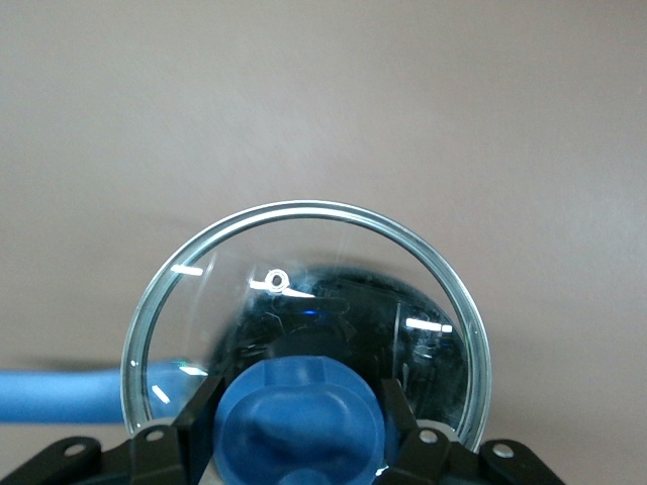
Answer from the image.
**Say the depth of the spot at pixel (361, 308). Give it in millimeters.**
194 mm

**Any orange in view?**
no

**Length of the straight line joining the lid at (303, 254) and the spot at pixel (240, 18)? Give it in millimeters.**
202 mm

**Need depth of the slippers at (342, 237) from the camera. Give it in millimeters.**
not in the image

